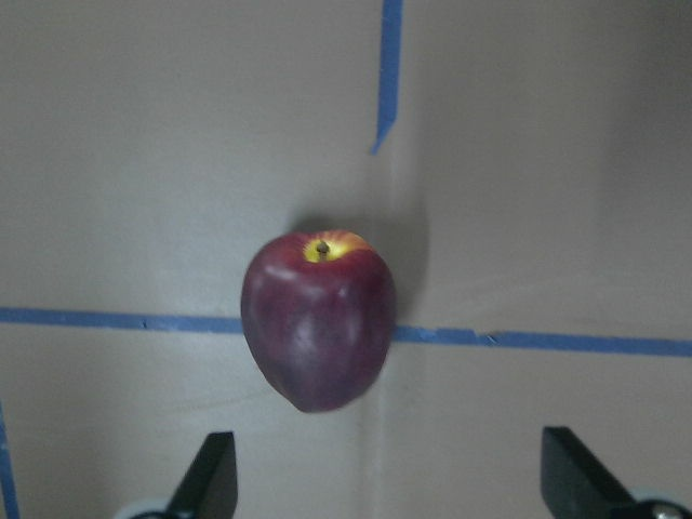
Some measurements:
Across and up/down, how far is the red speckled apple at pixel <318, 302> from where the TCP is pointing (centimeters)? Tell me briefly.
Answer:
You'd go 2.5 cm left and 3.3 cm up.
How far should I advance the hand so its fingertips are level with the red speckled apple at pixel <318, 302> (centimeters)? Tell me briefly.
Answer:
It's 6.1 cm.
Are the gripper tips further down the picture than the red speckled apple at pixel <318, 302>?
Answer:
Yes.
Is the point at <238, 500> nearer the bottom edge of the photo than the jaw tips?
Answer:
Yes.
